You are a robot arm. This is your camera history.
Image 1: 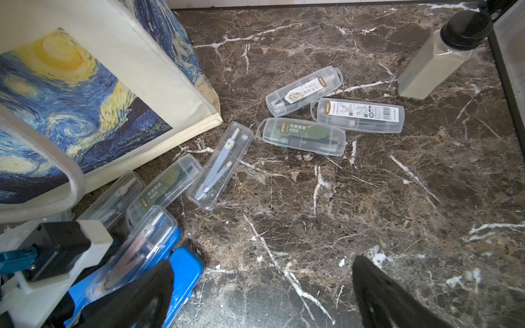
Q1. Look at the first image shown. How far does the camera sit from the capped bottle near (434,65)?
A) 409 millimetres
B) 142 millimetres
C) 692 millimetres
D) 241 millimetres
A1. D)

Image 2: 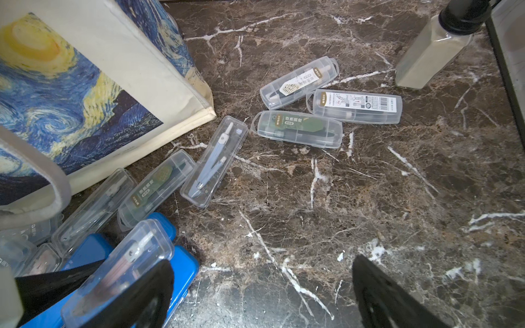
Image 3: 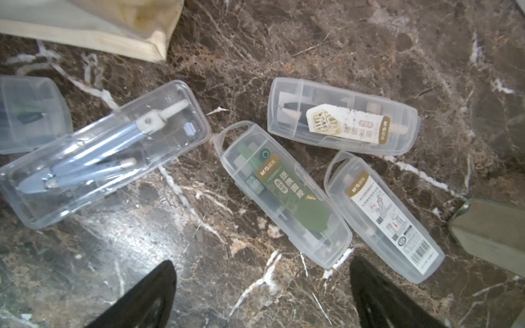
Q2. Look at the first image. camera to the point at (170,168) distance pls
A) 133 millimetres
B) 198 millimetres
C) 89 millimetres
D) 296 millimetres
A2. D)

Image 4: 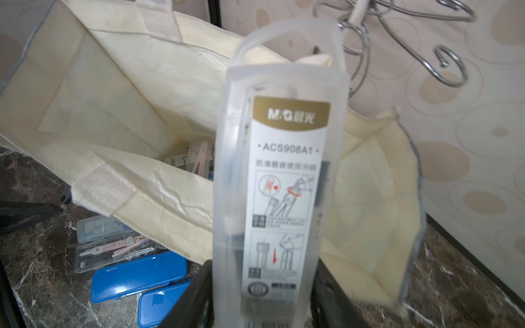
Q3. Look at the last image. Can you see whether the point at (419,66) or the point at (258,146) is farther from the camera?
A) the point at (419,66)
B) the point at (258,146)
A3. A)

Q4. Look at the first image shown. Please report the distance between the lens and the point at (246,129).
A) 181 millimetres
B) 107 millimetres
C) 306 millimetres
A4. C)

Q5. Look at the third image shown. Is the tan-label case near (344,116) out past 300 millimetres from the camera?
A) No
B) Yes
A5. A)

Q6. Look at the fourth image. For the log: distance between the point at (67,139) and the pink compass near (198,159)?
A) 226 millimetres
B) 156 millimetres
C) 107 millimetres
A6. A)

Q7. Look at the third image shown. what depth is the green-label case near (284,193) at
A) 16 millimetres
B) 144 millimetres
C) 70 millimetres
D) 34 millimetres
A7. B)

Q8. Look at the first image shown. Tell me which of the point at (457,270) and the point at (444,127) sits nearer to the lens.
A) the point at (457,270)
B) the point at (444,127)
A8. A)

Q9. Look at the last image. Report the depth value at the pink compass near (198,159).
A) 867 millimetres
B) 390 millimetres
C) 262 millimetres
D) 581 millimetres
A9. B)

